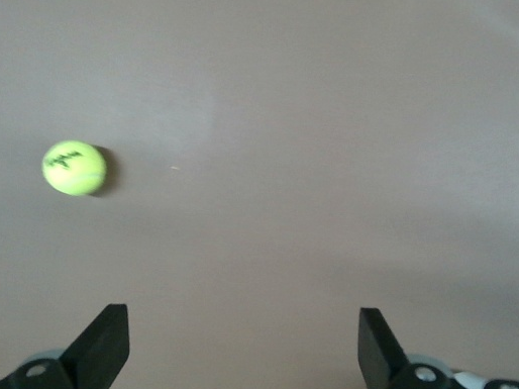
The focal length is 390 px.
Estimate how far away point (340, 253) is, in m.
0.504
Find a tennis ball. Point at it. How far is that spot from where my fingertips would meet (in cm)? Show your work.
Where the fingertips would meet: at (244, 329), depth ≈ 16.4 cm
Tennis ball: at (74, 167), depth ≈ 47.3 cm
Ahead = object depth − fingertip depth = 47.3 − 16.4 = 30.9 cm
Right of the fingertips ≈ -22.6 cm
Down from the fingertips ≈ -7.9 cm
Straight-line distance = √(ahead² + right² + down²) = √(30.9² + (-22.6)² + (-7.9)²) = 39.1 cm
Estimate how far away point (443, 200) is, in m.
0.489
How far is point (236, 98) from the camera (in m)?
0.510
